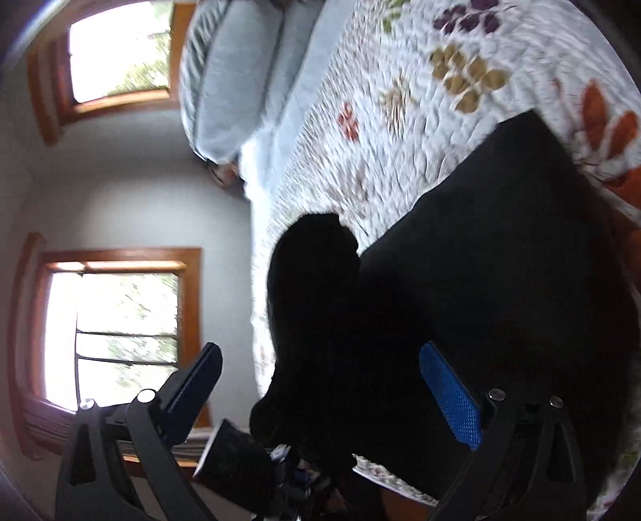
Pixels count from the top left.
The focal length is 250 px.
**Pick the farther one: the spot at pixel (157, 158) or the spot at pixel (186, 335).
A) the spot at pixel (157, 158)
B) the spot at pixel (186, 335)**
A)

**Distance of the spot at pixel (204, 204) relative to the spot at pixel (523, 198)?
A) 159.6 inches
B) 90.2 inches**
B)

**please estimate depth for the spot at pixel (484, 168)
A) 3.6 inches
B) 5.2 inches**
B)

